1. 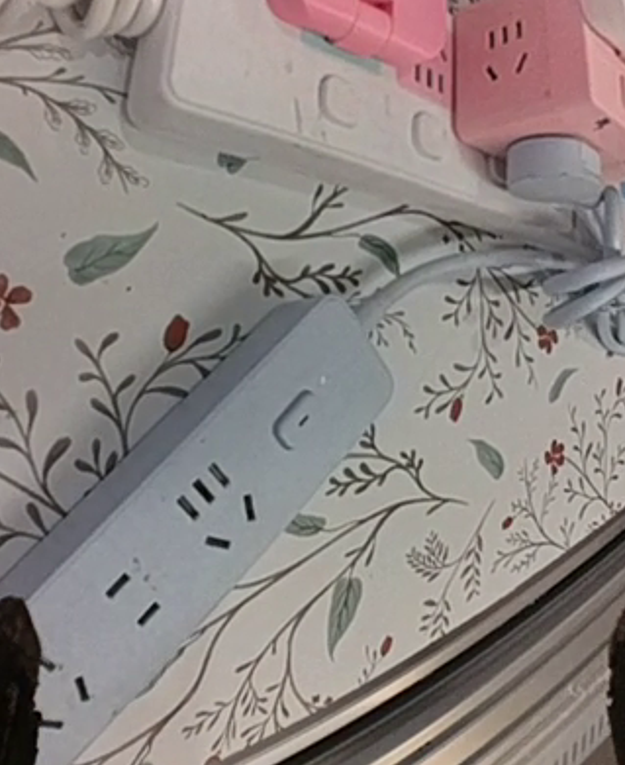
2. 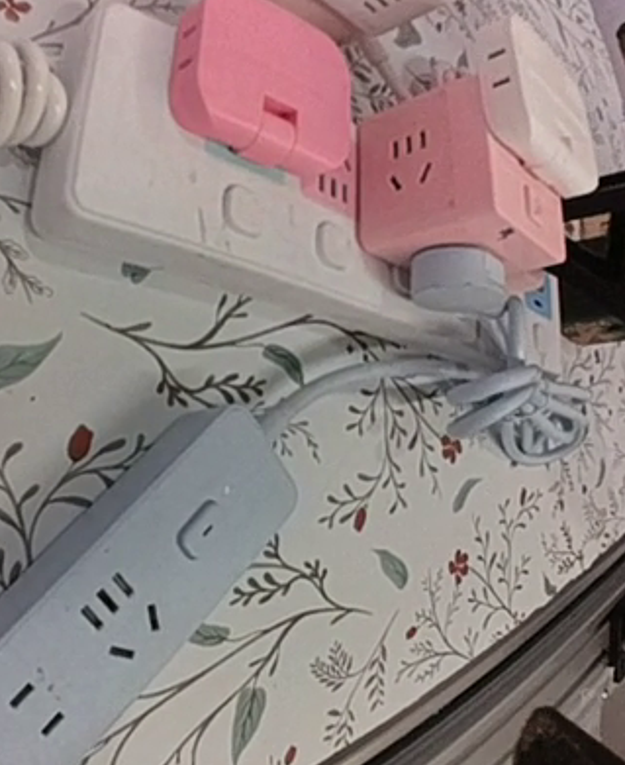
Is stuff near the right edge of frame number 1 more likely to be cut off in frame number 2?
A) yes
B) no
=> B)
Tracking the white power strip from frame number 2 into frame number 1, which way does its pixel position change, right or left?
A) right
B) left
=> A)
